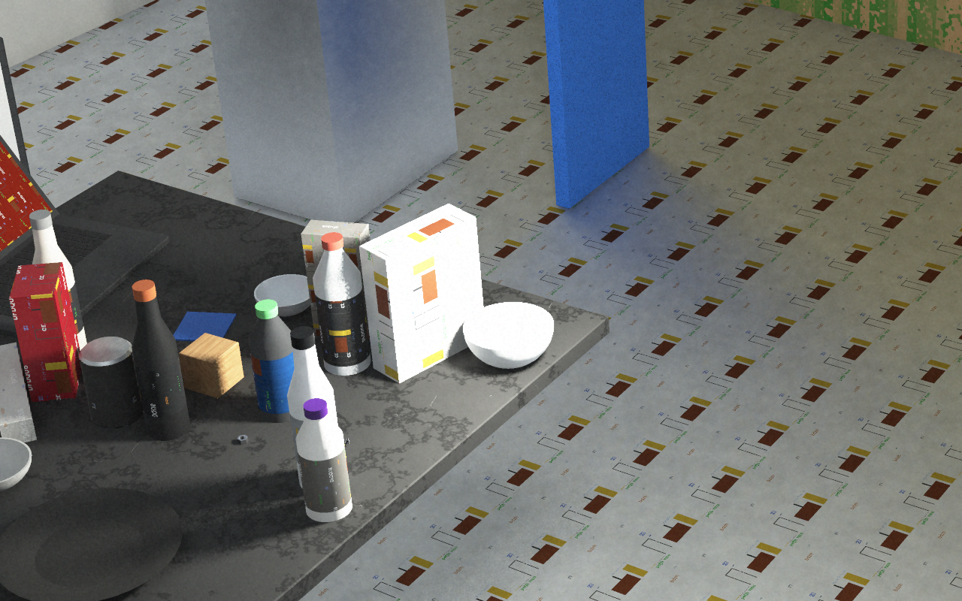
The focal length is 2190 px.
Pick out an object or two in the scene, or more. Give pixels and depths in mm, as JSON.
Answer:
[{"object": "tile", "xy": [203, 325], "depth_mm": 3257}, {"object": "box", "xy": [46, 331], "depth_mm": 3056}]

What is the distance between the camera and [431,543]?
3.898 m

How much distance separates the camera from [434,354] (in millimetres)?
3114

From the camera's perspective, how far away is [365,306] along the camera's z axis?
3162 millimetres

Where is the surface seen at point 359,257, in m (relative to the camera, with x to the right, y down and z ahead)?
(-0.173, -0.062, 3.119)

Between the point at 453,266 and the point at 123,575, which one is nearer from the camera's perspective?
the point at 123,575

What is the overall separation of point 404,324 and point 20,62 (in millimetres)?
3076

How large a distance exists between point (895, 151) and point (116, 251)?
2219 millimetres

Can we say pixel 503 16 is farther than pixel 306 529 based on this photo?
Yes

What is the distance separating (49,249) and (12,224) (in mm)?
404

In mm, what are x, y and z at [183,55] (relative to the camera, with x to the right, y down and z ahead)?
(-789, -650, 5801)

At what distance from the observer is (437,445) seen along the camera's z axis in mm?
2949

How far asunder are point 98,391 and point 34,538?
0.868 ft

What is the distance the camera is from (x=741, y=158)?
506.7cm

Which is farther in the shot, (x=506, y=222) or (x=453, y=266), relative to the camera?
(x=506, y=222)

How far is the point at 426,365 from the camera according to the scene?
3.110 meters

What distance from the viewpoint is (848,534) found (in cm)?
383.1

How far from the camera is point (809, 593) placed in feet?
12.140
